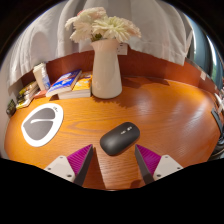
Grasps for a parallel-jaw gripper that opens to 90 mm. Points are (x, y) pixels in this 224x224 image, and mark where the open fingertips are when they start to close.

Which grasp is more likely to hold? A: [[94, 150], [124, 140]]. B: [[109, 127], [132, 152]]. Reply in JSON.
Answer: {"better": "B", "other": "finger_hits_object"}

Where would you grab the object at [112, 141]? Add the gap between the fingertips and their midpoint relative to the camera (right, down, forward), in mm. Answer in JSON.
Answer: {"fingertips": [[111, 128], [130, 150]], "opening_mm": 78, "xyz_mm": [20, 68, 211]}

